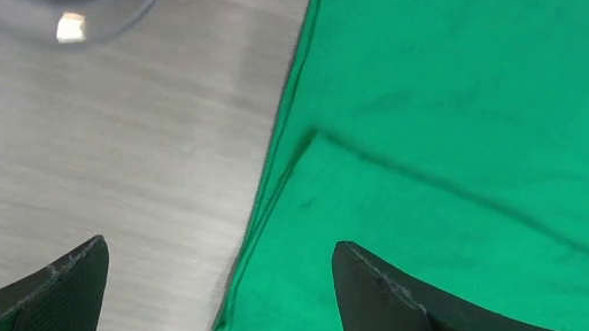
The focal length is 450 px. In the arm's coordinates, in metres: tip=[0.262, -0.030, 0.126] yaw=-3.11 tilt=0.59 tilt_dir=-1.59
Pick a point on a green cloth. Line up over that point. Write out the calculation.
Green cloth: at (435, 141)
Going straight down, the gripper lands at: (219, 169)
Error right in the picture ≈ 0.122 m
Error up in the picture ≈ 0.016 m
Picture right, in the arm's axes = (cos(yaw), sin(yaw)) = (cos(-3.11), sin(-3.11)) = (-1.000, -0.032)
Picture up, in the arm's axes = (-sin(yaw), cos(yaw)) = (0.032, -1.000)
Move = error right × picture right + error up × picture up = 0.122 × (-1.000, -0.032) + 0.016 × (0.032, -1.000) = (-0.121, -0.020) m
Target = tip + move = (0.262, -0.030) + (-0.121, -0.020) = (0.141, -0.050) m
Length of the move = √((-0.121)² + (-0.020)²) = 0.123 m
Already lined up (within 0.02 m)? 0.123 ≥ 0.02, so no
